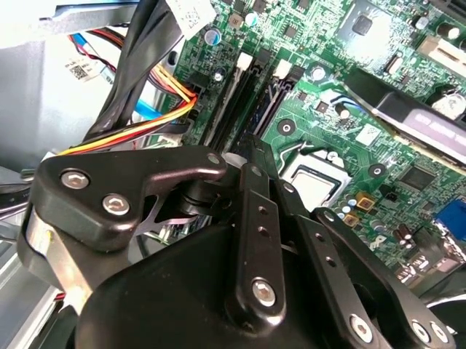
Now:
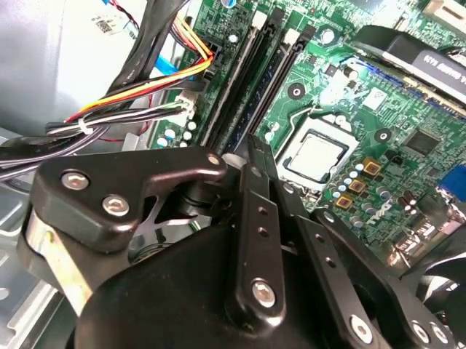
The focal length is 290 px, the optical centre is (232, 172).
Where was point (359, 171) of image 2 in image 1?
[352, 206]
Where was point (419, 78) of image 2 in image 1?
[411, 136]
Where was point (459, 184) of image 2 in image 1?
[457, 219]
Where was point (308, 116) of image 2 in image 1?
[299, 152]
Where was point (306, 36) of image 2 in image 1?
[294, 77]
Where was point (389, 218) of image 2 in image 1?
[384, 250]
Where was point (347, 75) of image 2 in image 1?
[339, 113]
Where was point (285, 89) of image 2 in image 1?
[275, 124]
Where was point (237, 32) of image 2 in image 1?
[222, 68]
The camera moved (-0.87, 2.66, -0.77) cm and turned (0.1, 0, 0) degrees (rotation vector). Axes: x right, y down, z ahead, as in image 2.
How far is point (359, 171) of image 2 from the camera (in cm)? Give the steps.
Same point in image 1: (352, 206)
Lens distortion: small
Without the rotation = (352, 206) rotated by (-0.1, 0, 0) degrees = (352, 207)
Disparity in y = 207 - 171 = 36 px
Pixels from centre = 207 - 172 = 35 px
Depth = (focal length · move down - pixels from centre · move ahead) / disparity = (290 · 2.66 - 35 · (-0.77)) / 36 = (771.4 - (-26.95)) / 36 = 798.35 / 36 = 22.2 cm
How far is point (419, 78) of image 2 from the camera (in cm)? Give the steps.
Same point in image 1: (411, 136)
Lens distortion: small
Without the rotation = (411, 136) rotated by (-0.1, 0, 0) degrees = (411, 137)
Disparity in y = 137 - 78 = 59 px
Pixels from centre = 137 - 172 = -35 px
Depth = (focal length · move down - pixels from centre · move ahead) / disparity = (290 · 2.66 - (-35) · (-0.77)) / 59 = (771.4 - 26.95) / 59 = 744.45 / 59 = 12.6 cm
